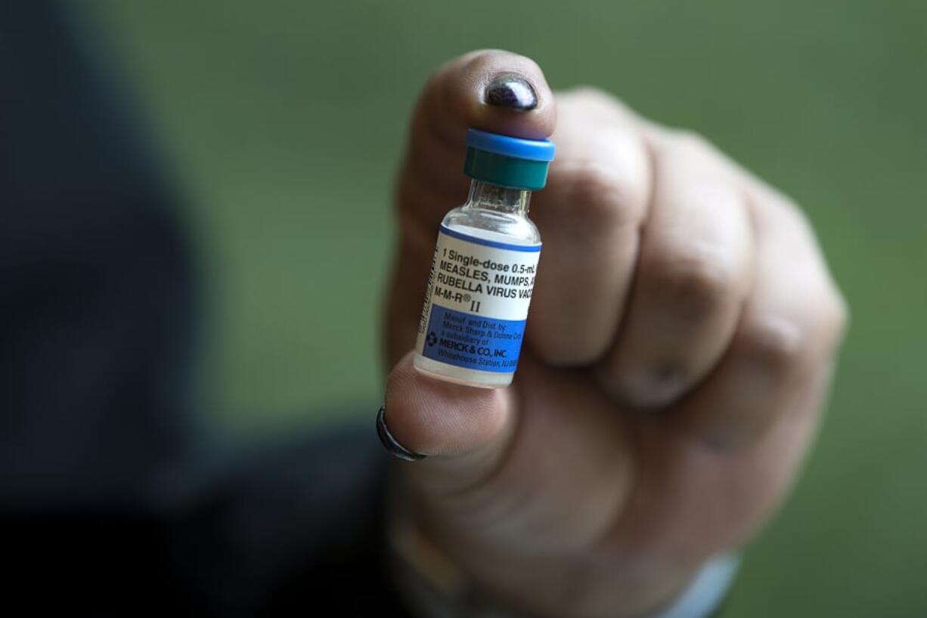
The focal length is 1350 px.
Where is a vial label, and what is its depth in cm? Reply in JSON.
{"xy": [476, 301], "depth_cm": 21.9}
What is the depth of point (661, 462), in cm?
30.8
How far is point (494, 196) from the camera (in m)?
0.233
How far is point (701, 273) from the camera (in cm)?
25.7
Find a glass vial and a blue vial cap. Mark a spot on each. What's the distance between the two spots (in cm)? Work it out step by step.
Glass vial: pixel (485, 266), depth ≈ 21.7 cm
Blue vial cap: pixel (507, 159), depth ≈ 21.7 cm
Gap across the image ≈ 1.8 cm
Depth gap = 21.7 − 21.7 = 0.0 cm
Distance = √(gap across the image² + depth gap²) = √(1.8² + 0.0²) = 1.8 cm
